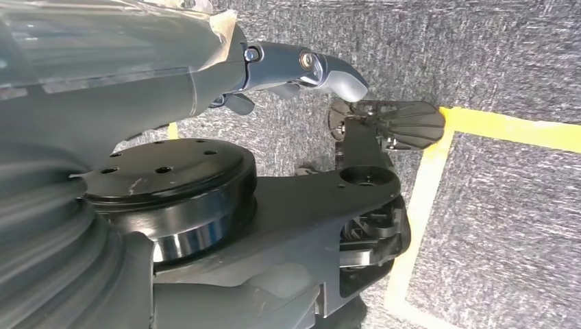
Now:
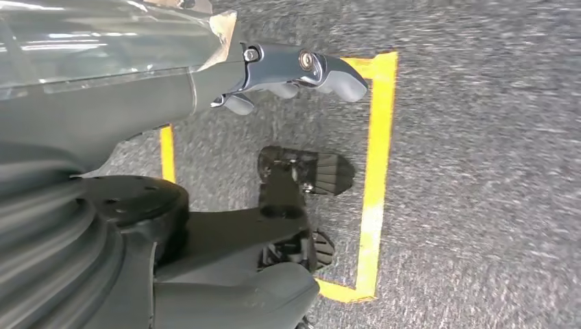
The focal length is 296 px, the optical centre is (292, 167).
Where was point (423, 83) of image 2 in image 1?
out of view
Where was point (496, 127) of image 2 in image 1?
out of view
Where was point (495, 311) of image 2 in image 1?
out of view
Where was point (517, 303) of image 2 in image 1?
out of view
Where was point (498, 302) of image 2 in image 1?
out of view
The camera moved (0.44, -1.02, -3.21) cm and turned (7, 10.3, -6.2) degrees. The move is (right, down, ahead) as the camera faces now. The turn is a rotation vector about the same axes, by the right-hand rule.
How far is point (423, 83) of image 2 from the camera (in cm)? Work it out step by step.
Match in image 1: out of view, so can't triangulate
Estimated depth ≈ 37.4 cm
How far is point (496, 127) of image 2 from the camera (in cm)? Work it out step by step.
Match in image 1: out of view, so can't triangulate
Estimated depth ≈ 36.1 cm
